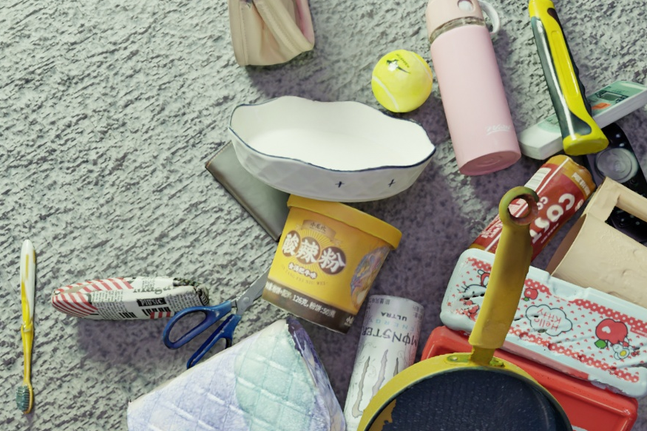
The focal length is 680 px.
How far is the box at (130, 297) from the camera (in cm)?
70.8
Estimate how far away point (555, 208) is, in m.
0.659
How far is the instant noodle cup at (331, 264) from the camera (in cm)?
67.4
